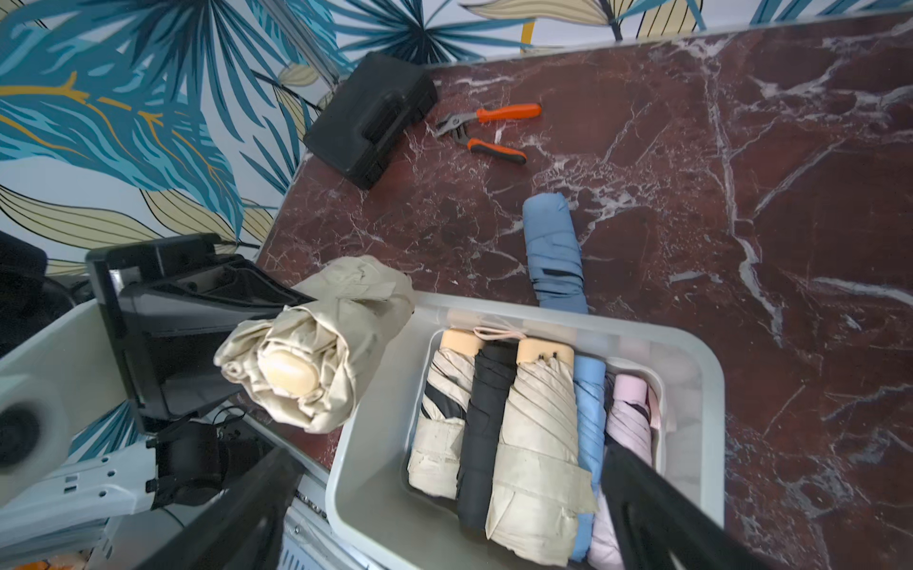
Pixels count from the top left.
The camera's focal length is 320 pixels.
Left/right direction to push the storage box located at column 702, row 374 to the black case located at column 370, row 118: left.
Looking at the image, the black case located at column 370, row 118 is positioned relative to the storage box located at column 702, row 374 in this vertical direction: up.
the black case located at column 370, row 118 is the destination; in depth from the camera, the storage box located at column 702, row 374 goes farther
